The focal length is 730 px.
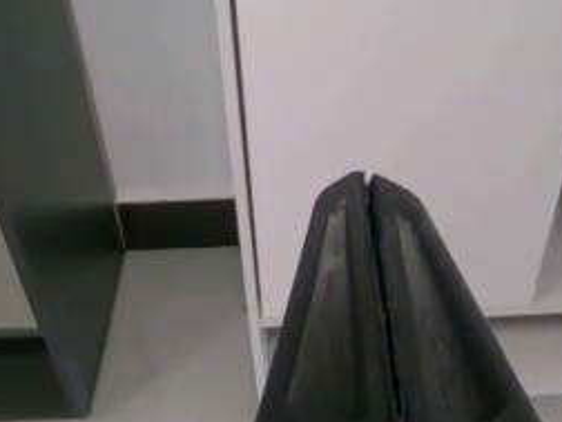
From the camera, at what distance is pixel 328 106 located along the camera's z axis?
459 millimetres

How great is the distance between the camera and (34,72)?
565mm

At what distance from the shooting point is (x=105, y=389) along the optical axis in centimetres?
69.1

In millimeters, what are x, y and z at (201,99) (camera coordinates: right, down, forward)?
(-75, -106, 717)

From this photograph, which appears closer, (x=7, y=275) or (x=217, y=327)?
(x=7, y=275)

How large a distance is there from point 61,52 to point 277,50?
10.43 inches

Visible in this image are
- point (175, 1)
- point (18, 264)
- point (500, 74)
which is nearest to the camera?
point (500, 74)

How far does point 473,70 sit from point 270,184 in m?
0.15

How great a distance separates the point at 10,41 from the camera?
521mm

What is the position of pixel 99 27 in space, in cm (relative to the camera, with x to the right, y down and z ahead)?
(-16.1, -16.2, 67.2)

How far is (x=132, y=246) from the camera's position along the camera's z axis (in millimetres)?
818

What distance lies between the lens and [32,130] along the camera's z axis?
0.56m

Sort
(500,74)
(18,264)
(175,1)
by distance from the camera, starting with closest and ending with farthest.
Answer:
(500,74)
(18,264)
(175,1)

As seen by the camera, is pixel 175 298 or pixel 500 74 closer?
pixel 500 74

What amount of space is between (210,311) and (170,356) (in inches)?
2.41

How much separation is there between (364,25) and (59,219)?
31.2 cm

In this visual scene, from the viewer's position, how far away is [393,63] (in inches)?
17.40

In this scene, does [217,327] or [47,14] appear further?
[217,327]

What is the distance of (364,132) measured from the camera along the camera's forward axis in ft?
1.55

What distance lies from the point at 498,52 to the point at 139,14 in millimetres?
348

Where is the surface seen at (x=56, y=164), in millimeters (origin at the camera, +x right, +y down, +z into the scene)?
(-181, -38, 613)

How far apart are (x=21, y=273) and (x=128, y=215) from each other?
0.844 ft

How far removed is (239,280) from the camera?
77.9 centimetres
